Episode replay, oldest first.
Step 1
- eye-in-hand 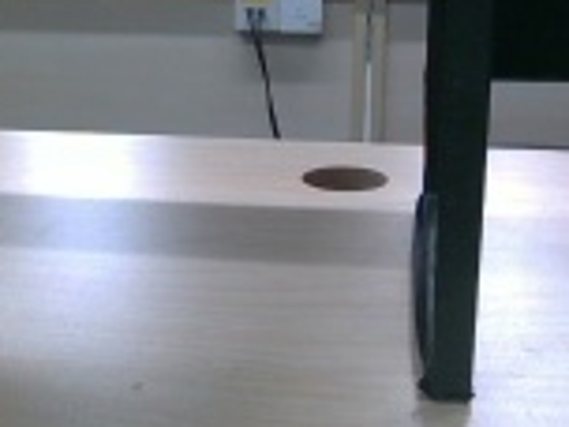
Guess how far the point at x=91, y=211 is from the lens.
0.468 metres

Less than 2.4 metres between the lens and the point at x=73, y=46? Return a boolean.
True

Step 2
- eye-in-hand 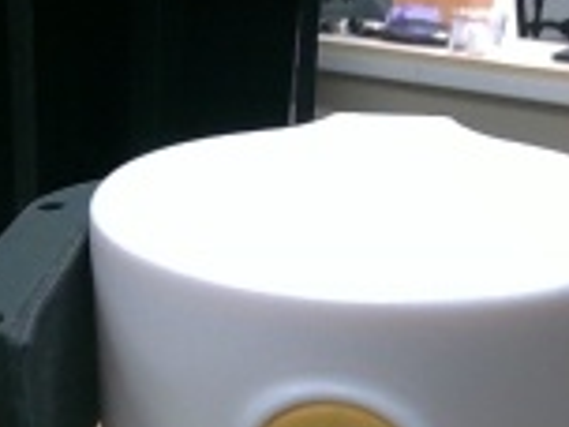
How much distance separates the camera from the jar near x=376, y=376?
0.069 metres

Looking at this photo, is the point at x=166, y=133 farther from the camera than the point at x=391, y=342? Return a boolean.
True

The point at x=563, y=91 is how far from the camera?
1.544 metres

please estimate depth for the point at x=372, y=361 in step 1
0.305 metres

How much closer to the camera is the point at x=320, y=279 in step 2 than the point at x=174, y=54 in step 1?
1.579 metres

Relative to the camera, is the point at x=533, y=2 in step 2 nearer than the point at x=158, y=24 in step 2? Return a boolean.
False

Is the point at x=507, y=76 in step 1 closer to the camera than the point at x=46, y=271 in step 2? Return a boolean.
False

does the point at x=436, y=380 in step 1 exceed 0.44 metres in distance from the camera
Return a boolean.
False

